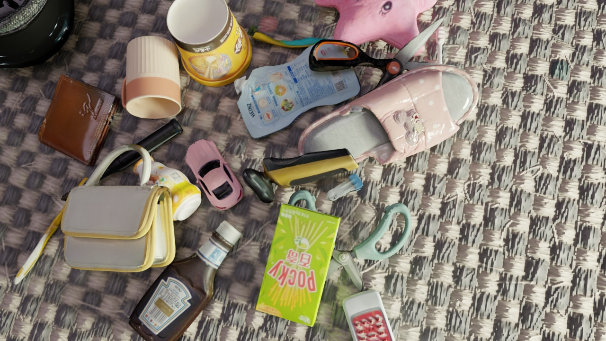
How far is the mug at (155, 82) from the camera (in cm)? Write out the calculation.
Endpoints: (151, 35), (151, 118)
True size ≈ 13.3 cm
Apparent size = 118 − 35 = 83 px
Focal length ≈ 430 px
Depth = focal length × true size / apparent size = 430 × 13.3 / 83 = 68.9 cm
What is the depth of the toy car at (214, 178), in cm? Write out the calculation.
Endpoints: (193, 143), (234, 206)
True size ≈ 11.6 cm
Apparent size = √((234 − 193)² + (206 − 143)²) = 75 px
Depth = focal length × true size / apparent size = 430 × 11.6 / 75 = 66.5 cm
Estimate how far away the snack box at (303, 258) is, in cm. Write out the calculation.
Endpoints: (311, 210), (284, 319)
True size ≈ 15.8 cm
Apparent size = √((311 − 284)² + (319 − 210)²) = 112 px
Depth = focal length × true size / apparent size = 430 × 15.8 / 112 = 60.7 cm
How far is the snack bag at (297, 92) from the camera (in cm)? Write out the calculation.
Endpoints: (242, 118), (353, 69)
True size ≈ 19.2 cm
Apparent size = √((353 − 242)² + (118 − 69)²) = 121 px
Depth = focal length × true size / apparent size = 430 × 19.2 / 121 = 68.2 cm
